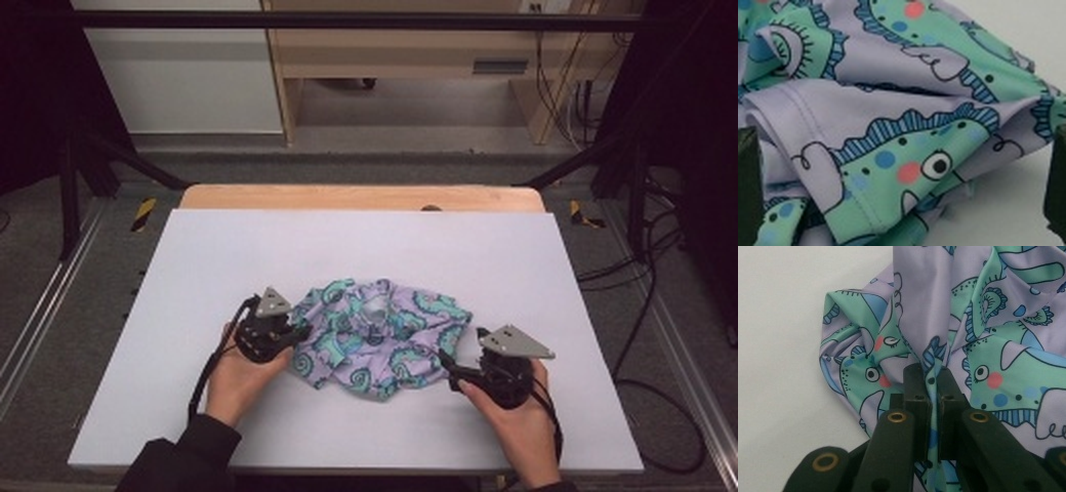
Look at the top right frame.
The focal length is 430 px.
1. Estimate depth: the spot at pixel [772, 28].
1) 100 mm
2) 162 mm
2)
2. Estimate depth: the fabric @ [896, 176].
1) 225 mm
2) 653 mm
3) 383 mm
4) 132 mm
4)
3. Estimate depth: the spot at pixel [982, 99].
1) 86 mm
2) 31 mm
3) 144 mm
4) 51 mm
3)
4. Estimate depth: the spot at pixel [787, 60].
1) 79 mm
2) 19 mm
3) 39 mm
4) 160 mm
4)
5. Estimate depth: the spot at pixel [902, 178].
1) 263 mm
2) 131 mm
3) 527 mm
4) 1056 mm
2)
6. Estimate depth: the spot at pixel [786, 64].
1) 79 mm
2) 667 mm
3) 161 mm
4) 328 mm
3)
